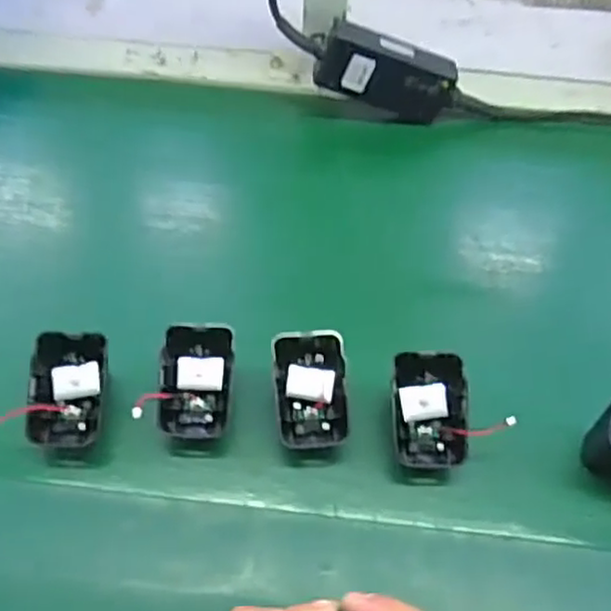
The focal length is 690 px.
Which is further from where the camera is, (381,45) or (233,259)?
(233,259)

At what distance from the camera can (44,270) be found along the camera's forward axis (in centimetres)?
78.0

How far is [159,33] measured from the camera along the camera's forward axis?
72.8 cm

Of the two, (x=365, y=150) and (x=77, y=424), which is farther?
(x=365, y=150)

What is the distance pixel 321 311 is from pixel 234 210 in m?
0.168

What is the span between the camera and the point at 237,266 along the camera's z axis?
33.45 inches

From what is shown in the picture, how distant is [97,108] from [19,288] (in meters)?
0.216

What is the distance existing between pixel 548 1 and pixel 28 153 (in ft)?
1.911

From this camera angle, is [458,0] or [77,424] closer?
[77,424]

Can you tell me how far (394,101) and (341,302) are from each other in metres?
0.312

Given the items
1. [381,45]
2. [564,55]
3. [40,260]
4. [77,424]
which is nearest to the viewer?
[77,424]

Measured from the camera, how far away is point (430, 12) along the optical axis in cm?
73.6

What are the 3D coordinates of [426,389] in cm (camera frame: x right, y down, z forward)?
(7.5, 5.2, 42.7)

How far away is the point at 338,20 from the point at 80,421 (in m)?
0.388

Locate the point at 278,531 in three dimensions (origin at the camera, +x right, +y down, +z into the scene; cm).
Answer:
(-1.5, 12.6, 38.0)

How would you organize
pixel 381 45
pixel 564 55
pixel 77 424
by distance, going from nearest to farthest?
pixel 77 424 → pixel 381 45 → pixel 564 55

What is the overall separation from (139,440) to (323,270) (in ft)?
1.519

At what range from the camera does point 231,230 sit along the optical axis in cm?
82.7

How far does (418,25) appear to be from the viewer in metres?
0.706

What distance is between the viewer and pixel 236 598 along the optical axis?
1.181ft

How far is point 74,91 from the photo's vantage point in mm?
726

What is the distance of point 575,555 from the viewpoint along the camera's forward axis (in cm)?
37.3

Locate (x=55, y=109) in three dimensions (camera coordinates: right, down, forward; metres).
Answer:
(-0.262, -0.205, 0.725)
